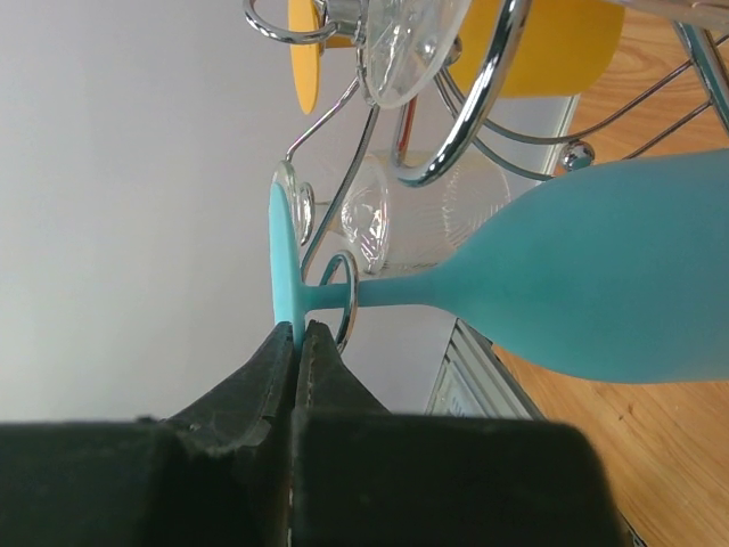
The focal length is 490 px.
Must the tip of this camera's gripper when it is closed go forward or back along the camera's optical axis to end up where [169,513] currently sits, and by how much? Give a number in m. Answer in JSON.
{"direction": "back", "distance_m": 0.111}

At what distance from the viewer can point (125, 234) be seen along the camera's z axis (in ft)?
1.911

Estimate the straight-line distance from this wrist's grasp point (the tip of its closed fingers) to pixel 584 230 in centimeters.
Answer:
9.1

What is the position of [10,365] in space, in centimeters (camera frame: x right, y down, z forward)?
(-48.5, 12.6, 62.2)

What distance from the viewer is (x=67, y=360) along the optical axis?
641 mm

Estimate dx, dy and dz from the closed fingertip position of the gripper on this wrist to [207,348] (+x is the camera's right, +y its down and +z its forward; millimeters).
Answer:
(-206, 91, 541)

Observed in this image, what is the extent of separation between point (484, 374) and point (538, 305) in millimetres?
566

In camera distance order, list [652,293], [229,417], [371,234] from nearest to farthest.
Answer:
[229,417], [652,293], [371,234]

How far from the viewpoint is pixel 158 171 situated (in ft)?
1.832

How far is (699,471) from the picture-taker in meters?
0.402

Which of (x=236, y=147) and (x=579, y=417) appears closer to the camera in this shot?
(x=579, y=417)

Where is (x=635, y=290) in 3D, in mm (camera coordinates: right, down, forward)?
(77, 5, 147)

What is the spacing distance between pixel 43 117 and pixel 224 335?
1.160 ft

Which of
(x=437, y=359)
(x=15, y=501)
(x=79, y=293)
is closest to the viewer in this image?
(x=15, y=501)

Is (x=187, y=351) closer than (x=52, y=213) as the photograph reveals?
No

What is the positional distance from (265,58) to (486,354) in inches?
18.71

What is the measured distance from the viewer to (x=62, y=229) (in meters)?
0.559

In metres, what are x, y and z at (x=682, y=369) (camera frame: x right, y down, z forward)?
(0.098, 0.030, 0.161)

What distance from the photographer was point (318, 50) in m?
0.239

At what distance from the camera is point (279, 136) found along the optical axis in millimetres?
574

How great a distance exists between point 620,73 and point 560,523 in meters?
0.565

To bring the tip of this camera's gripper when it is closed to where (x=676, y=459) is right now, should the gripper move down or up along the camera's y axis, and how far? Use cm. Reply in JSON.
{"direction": "down", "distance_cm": 13.4}

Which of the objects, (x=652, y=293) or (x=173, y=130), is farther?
(x=173, y=130)

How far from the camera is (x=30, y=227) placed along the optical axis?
1.800ft

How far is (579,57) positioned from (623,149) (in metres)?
0.256

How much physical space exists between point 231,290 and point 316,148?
22.2cm

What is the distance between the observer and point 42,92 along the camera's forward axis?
0.488 metres
